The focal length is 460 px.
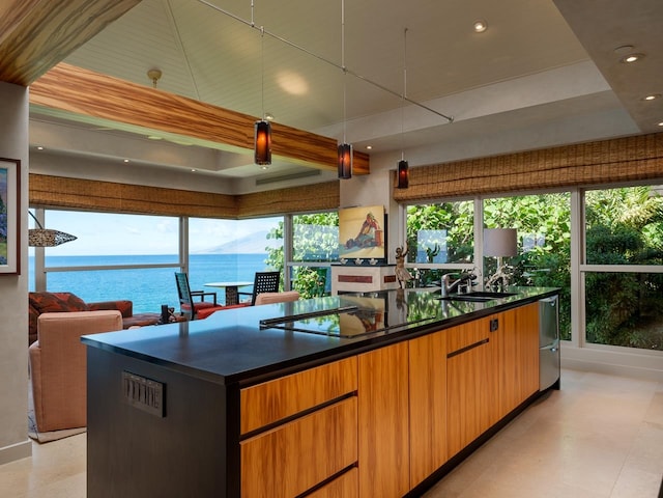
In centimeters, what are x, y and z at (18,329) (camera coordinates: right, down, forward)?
(-200, 51, 292)

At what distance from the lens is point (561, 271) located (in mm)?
5176

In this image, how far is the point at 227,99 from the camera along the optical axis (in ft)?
17.3

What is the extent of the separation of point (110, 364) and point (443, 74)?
153 inches

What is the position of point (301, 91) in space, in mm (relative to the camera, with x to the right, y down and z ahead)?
(-327, -1740, 5070)

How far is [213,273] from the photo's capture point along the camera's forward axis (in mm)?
9609

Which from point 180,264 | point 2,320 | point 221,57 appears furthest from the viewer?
point 180,264

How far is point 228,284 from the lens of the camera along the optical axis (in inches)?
288

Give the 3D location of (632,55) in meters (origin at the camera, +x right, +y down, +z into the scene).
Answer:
(1.79, -1.15, 2.72)

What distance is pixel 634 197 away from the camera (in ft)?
15.5

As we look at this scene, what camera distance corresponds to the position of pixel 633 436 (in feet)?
10.4

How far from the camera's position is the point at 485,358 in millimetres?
2941

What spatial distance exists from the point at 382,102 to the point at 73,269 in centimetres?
520

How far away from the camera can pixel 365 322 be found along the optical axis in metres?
2.40

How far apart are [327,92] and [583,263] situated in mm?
3382

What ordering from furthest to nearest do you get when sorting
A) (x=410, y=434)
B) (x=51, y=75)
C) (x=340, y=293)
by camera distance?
(x=340, y=293), (x=51, y=75), (x=410, y=434)

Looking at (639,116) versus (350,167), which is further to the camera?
(639,116)

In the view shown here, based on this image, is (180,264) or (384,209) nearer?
(384,209)

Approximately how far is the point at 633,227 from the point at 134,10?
16.9 feet

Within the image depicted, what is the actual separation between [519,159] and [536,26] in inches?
72.4

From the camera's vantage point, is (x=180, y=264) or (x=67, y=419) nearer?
(x=67, y=419)

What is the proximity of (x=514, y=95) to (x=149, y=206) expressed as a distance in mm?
5748

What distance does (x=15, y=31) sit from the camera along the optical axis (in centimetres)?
216
